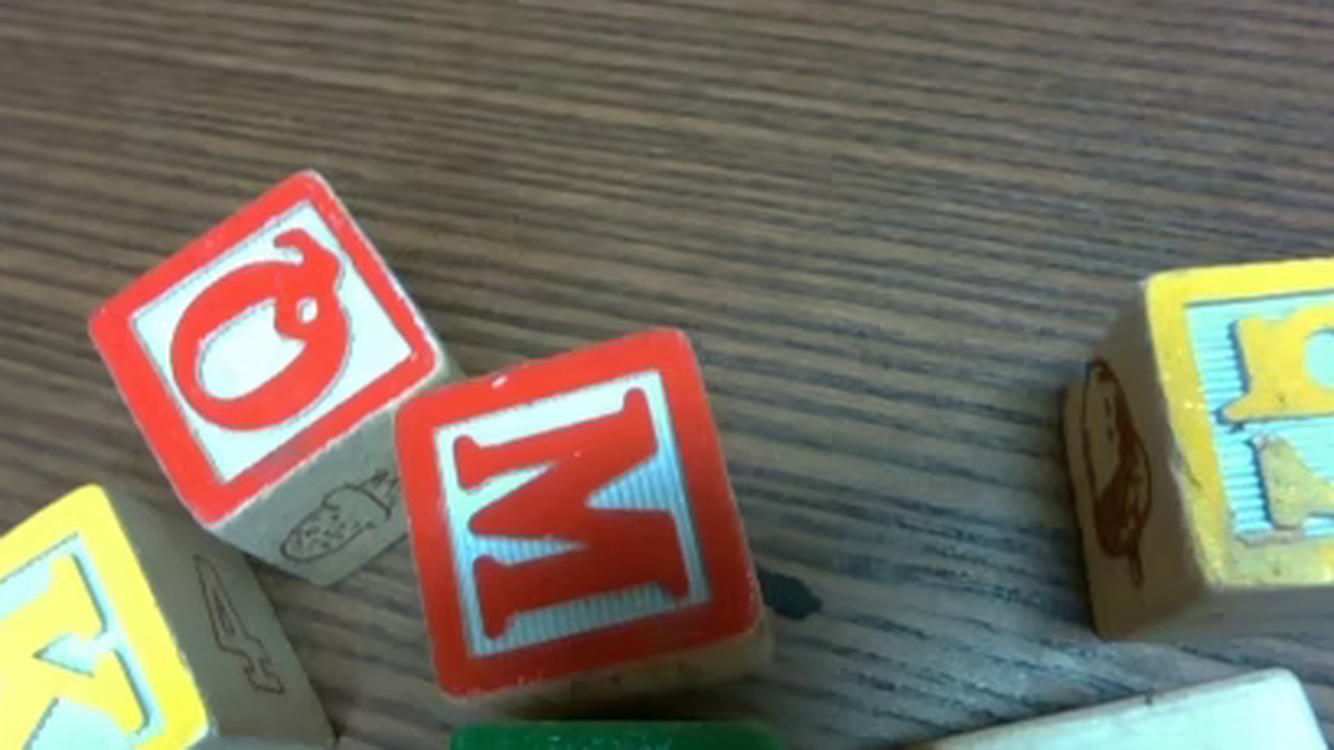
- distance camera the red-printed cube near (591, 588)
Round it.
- Approximately 9 centimeters.
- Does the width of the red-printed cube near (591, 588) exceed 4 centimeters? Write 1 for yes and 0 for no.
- 0
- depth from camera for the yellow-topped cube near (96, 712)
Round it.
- The depth is 10 centimeters.
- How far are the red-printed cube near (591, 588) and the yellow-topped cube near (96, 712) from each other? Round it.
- Looks like 5 centimeters.
